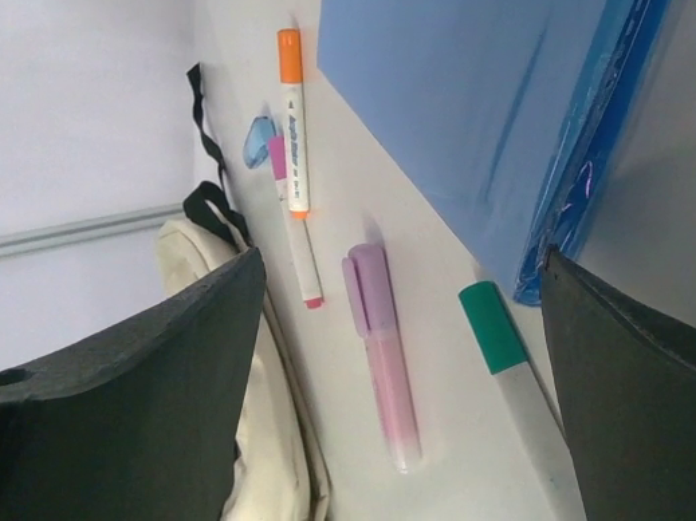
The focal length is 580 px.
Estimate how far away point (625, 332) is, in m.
0.094
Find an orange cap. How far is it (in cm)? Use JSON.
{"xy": [290, 35], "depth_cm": 33.1}
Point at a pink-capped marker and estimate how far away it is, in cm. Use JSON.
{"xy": [294, 225], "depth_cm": 40.2}
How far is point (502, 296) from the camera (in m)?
0.196
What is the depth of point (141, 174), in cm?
91.9
